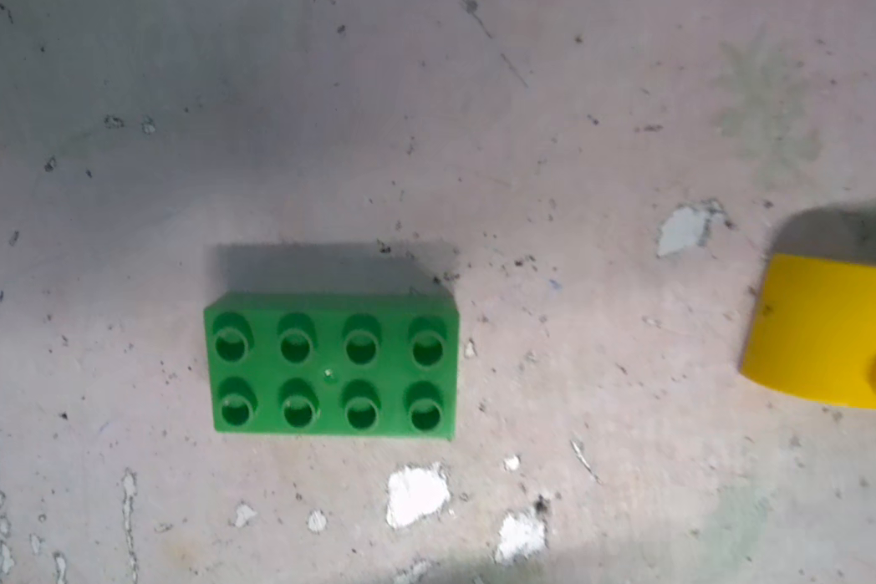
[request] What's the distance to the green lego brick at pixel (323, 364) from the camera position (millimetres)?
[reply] Roughly 143 millimetres from the viewpoint.
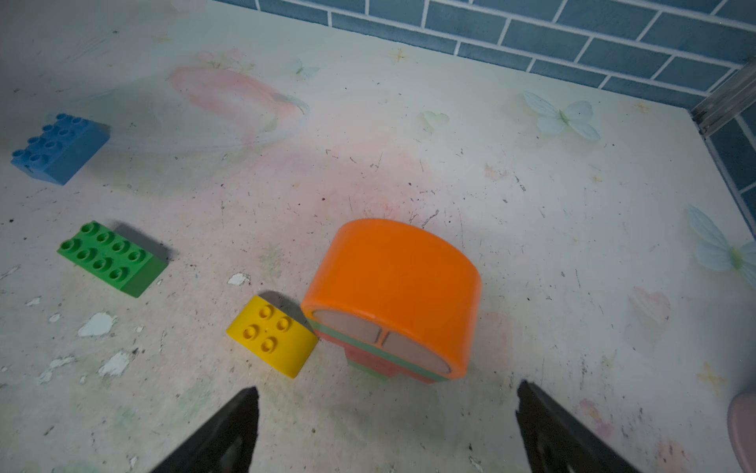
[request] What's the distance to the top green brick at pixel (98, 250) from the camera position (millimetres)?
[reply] Roughly 214 millimetres from the viewpoint.
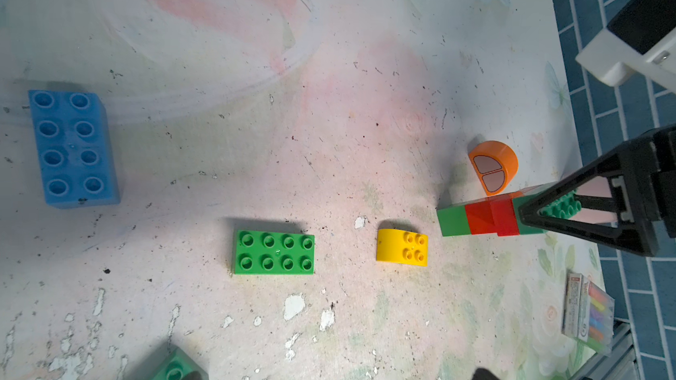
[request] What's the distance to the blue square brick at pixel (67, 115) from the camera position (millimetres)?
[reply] Roughly 163 millimetres from the viewpoint.
